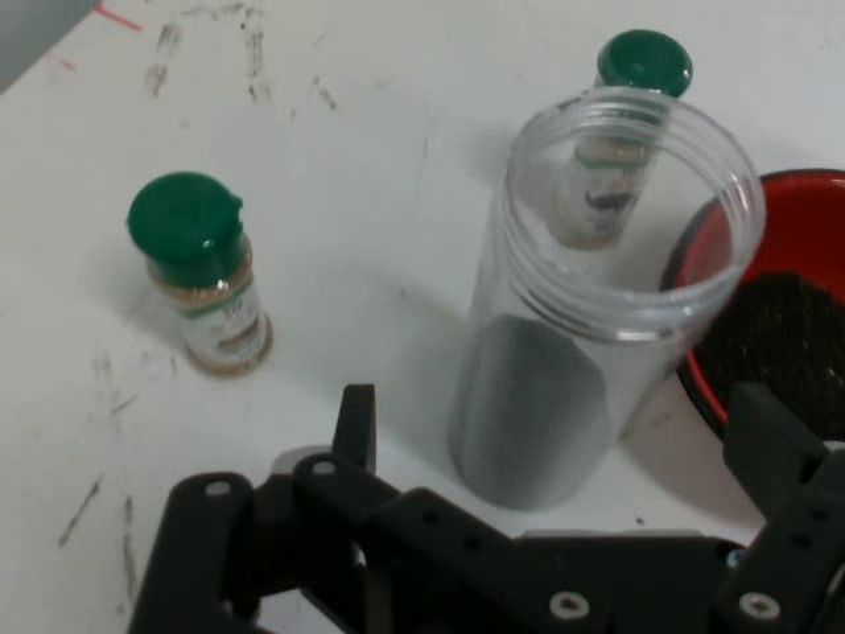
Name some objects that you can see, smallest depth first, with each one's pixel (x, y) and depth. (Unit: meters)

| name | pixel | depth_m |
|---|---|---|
| clear plastic jar | [567, 345] | 0.198 |
| spice jar with green lid | [188, 227] | 0.271 |
| red bowl | [804, 234] | 0.362 |
| spice jar with green lid | [576, 237] | 0.391 |

